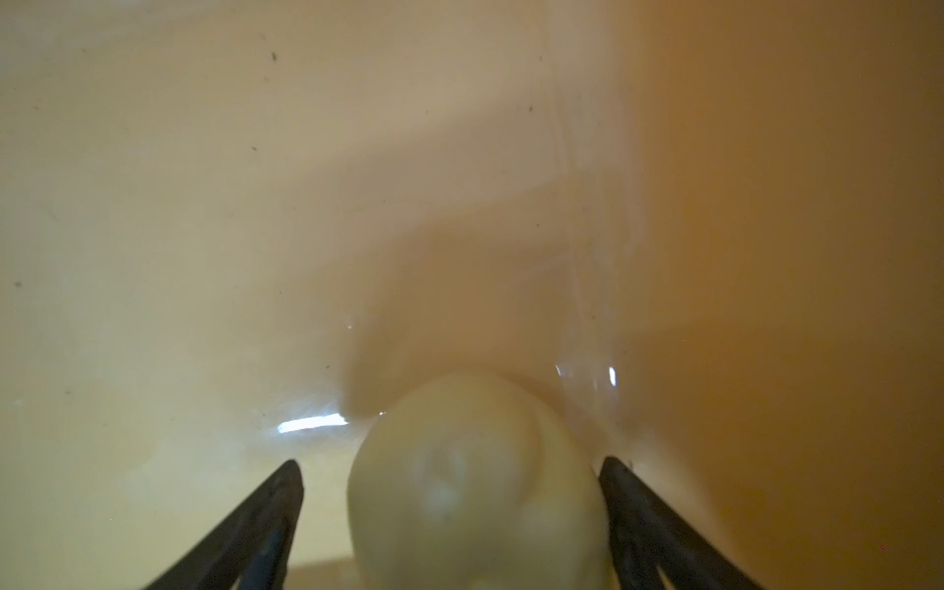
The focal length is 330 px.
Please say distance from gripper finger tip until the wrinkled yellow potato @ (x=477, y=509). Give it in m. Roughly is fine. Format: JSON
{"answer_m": 0.02}
